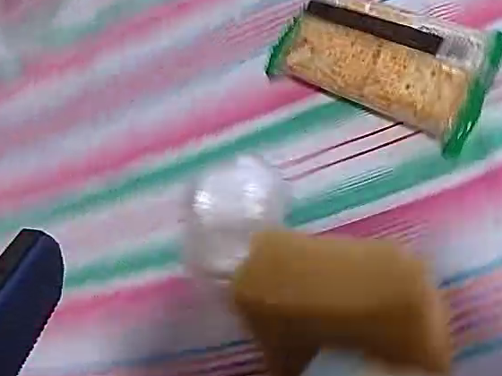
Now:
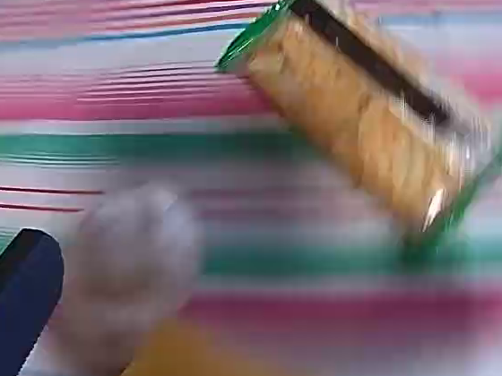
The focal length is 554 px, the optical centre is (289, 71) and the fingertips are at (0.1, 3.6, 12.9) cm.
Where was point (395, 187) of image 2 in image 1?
[417, 105]
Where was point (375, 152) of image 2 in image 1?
[394, 84]
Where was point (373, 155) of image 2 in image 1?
[393, 86]
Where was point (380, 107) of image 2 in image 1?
[389, 52]
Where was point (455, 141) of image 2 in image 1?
[453, 58]
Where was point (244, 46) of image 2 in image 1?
[280, 50]
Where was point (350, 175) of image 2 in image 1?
[383, 110]
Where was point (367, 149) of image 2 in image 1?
[388, 83]
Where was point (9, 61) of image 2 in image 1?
[105, 128]
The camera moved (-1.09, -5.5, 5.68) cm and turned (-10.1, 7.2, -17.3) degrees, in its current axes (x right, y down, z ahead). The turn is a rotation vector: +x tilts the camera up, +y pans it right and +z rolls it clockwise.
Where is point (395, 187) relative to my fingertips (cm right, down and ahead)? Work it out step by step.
In image 1: (417, 105)
Lens distortion: small
Without the rotation = (417, 105) rotated by (10.1, -7.2, 17.3) degrees = (345, 34)
Shift in y = 34 - 187 = -153 px
Pixels from centre = 34 - 71 = -37 px
Depth = (focal length * move down - pixels from centre * move ahead) / shift = (554 * (-5.5) - (-37) * 5.68) / (-153) = (-3047 - (-210.16)) / (-153) = -2836.84 / (-153) = 18.5 cm
Right of the camera: about 3.7 cm
Down from the camera: about 4.0 cm
From the fingertips = (right, down, depth) - fingertips = (3.7, 4.0, 18.5) - (0.1, 3.6, 12.9) = (3.6, 0.4, 5.6) cm
Between the fingers? no
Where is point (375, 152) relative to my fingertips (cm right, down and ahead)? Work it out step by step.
In image 1: (394, 84)
Lens distortion: small
Without the rotation = (394, 84) rotated by (10.1, -7.2, 17.3) degrees = (331, 8)
Shift in y = 8 - 152 = -144 px
Pixels from centre = 8 - 71 = -63 px
Depth = (focal length * move down - pixels from centre * move ahead) / shift = (554 * (-5.5) - (-63) * 5.68) / (-144) = (-3047 - (-357.84)) / (-144) = -2689.16 / (-144) = 18.7 cm
Right of the camera = (x - centre x) * depth / focal length = (375 - 289) * 18.7 / 554 = 2.9 cm
Down from the camera = (y - centre y) * depth / focal length = (152 - 71) * 18.7 / 554 = 2.7 cm
From the fingertips = (right, down, depth) - fingertips = (2.9, 2.7, 18.7) - (0.1, 3.6, 12.9) = (2.8, -0.9, 5.8) cm
Between the fingers? no
